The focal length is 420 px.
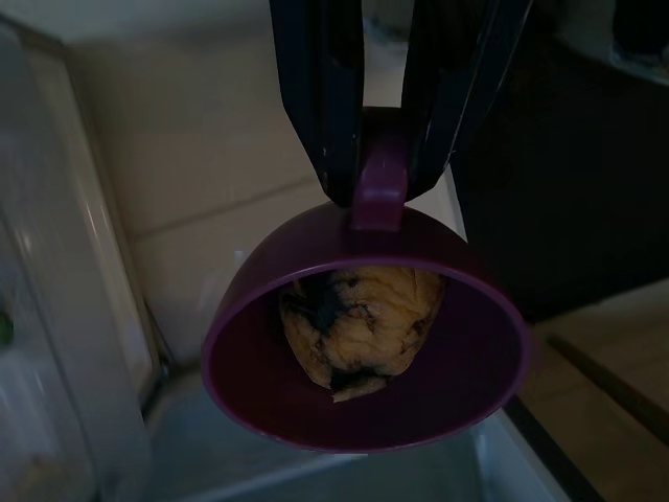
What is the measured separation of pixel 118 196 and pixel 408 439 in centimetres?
60.0

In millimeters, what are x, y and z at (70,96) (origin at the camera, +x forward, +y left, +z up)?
(552, 349, 210)

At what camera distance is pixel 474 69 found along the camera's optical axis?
6.4 cm

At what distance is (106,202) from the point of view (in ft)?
1.956

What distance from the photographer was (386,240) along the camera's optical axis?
3.37 inches

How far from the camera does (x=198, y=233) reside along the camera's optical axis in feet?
2.091

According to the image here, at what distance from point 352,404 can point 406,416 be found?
0.020m

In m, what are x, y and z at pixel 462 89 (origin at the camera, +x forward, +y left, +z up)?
(0.066, -0.021, 0.026)

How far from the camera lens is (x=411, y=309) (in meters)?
0.115

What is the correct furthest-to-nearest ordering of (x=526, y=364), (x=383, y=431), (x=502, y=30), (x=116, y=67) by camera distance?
(x=116, y=67) > (x=383, y=431) > (x=526, y=364) > (x=502, y=30)

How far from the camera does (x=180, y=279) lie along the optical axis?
2.139 ft

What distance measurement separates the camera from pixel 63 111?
54.2 cm

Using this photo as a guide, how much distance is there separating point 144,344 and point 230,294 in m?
0.617

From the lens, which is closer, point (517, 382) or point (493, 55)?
point (493, 55)

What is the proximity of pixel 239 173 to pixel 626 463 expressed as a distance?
0.996 meters

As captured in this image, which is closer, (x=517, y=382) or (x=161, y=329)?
(x=517, y=382)

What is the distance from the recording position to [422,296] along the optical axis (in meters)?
0.116

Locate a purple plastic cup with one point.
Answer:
[460,361]
